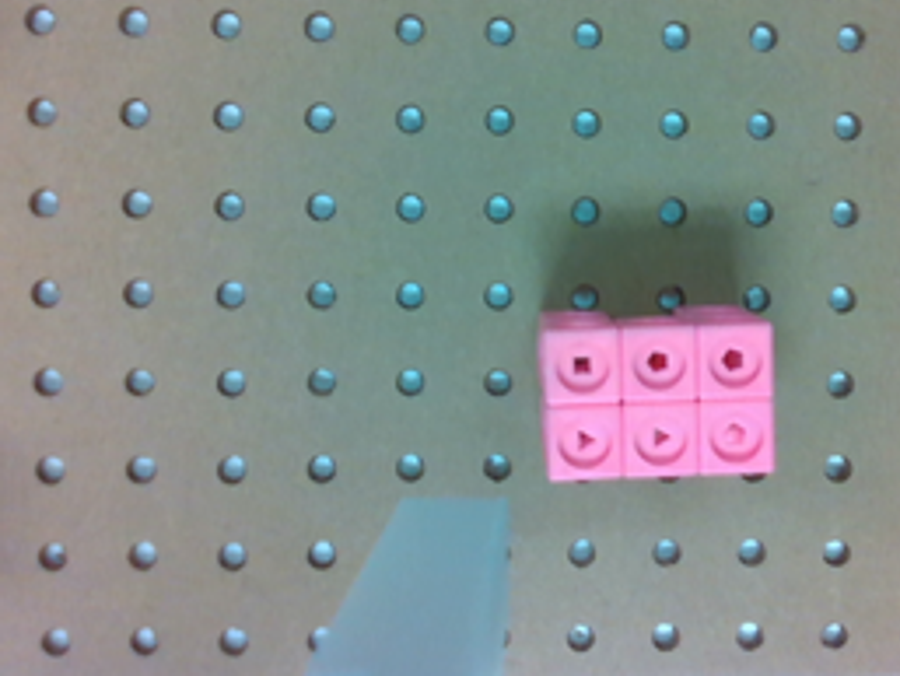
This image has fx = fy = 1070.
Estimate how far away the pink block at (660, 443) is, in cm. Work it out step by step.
True size ≈ 1.8 cm
Edges: (660, 404), (660, 474)
Size in pixels = 474 - 404 = 70 px
Depth = focal length * true size / size in pixels = 1070 * 1.8 / 70 = 27.5 cm
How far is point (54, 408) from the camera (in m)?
0.308
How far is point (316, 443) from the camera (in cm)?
31.2
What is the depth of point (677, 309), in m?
0.311
